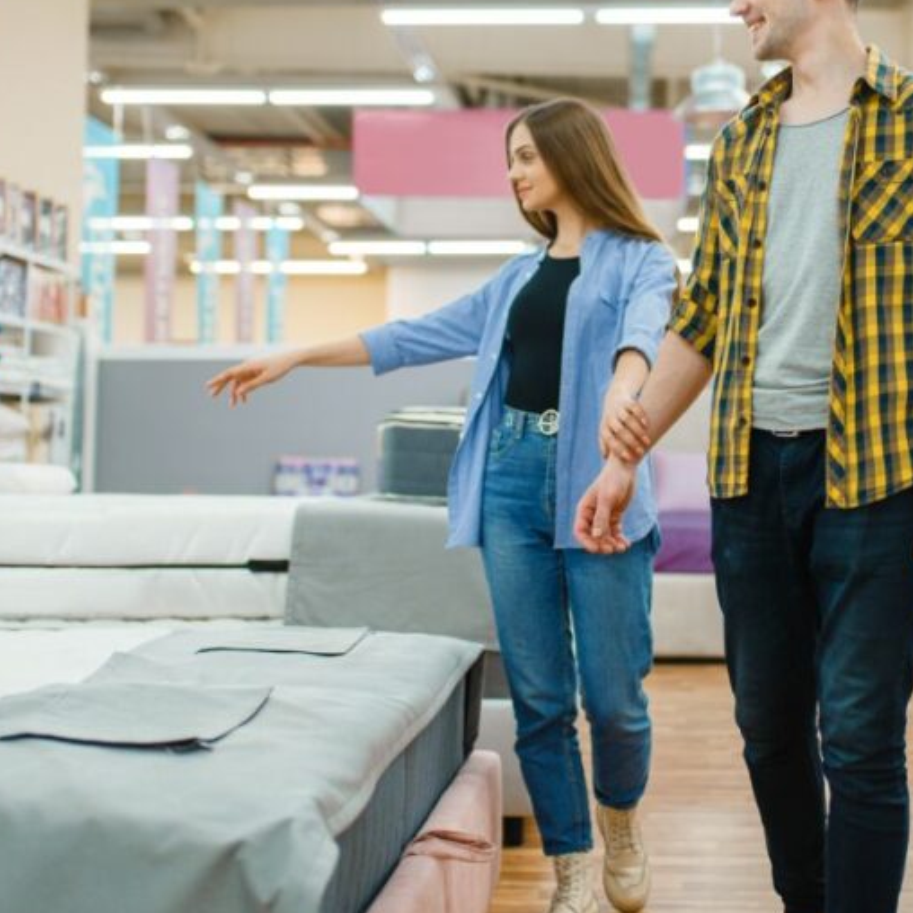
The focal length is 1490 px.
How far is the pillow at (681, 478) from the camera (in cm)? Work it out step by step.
Opposite edges: (681, 451), (681, 510)
Real size: about 25.5 cm
Size in pixels = 510 - 451 = 59 px
Distance = focal length * real size / size in pixels = 1490 * 25.5 / 59 = 644.0 cm
